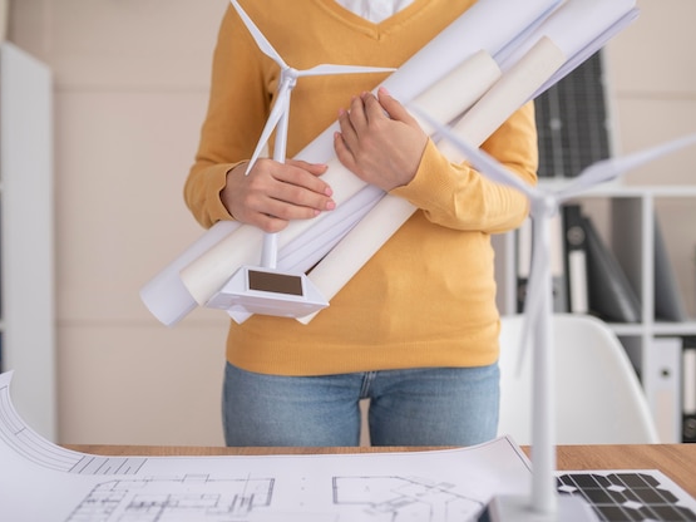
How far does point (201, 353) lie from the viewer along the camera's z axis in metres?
2.28

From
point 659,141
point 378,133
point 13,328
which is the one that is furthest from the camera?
point 659,141

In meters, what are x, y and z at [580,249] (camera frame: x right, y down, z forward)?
(0.68, -0.04, 2.03)

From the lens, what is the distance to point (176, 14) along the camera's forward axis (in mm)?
2255

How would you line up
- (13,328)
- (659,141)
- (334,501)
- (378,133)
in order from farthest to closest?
(659,141) > (13,328) > (378,133) > (334,501)

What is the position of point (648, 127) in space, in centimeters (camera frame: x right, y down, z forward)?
(100, -44, 229)

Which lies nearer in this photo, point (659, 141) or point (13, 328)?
point (13, 328)

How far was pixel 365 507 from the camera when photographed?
61cm

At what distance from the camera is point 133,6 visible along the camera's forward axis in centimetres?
226

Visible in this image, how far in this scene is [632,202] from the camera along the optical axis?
2058 mm

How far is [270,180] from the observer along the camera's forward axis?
817 mm

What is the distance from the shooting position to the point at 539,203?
19.9 inches

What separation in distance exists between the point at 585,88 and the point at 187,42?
126 cm

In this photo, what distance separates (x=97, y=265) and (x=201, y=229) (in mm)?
357

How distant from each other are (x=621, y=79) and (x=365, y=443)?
4.78ft

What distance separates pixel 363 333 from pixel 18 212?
4.76 feet

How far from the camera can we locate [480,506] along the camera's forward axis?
1.97 feet

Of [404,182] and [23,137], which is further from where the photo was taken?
[23,137]

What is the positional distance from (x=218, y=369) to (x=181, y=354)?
13 cm

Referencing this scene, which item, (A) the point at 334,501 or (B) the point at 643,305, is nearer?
(A) the point at 334,501

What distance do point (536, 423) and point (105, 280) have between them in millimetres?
1994

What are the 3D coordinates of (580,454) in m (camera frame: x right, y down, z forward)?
(0.25, 0.21, 0.75)

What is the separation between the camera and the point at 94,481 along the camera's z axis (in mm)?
670
